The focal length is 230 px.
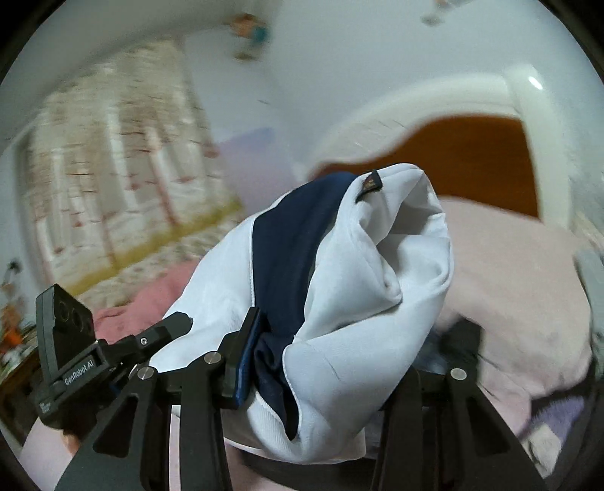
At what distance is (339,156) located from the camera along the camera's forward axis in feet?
3.329

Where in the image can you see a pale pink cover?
(529,302)

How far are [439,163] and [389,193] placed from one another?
647mm

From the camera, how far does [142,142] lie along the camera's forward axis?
3.446 feet

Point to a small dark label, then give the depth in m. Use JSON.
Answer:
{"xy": [372, 183], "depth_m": 0.092}

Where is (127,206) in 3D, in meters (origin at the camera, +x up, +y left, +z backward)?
(0.273, 0.981, -1.024)

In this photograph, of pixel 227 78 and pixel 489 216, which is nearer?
pixel 489 216

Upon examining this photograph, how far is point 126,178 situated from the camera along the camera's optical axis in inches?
39.40

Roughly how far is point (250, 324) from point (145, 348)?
4.27 inches

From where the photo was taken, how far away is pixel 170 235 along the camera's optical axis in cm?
118.9

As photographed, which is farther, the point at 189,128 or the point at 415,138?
the point at 189,128

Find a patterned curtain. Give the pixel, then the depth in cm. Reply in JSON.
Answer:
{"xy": [113, 170], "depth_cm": 95.6}

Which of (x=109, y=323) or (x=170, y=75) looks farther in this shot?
(x=170, y=75)

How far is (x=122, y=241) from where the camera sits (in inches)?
41.14

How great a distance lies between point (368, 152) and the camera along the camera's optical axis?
2.744ft

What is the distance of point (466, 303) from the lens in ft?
0.877

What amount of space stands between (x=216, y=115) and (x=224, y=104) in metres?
0.100

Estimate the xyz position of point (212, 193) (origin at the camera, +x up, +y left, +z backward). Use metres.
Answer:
(0.365, 0.526, -1.277)

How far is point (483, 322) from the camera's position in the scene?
8.97 inches

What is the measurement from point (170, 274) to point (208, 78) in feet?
4.453
